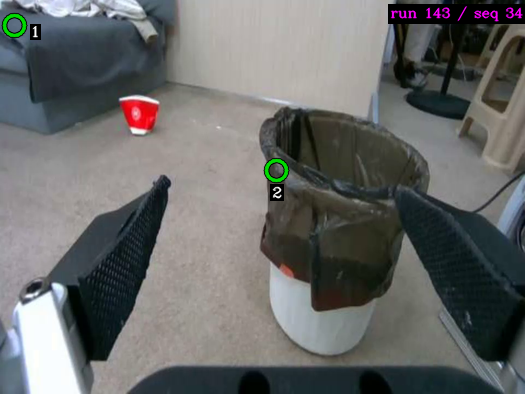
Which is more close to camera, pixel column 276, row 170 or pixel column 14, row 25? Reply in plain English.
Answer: Pixel column 276, row 170 is closer to the camera.
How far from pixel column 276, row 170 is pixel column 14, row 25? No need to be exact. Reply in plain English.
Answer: That's roughly 1060 millimeters.
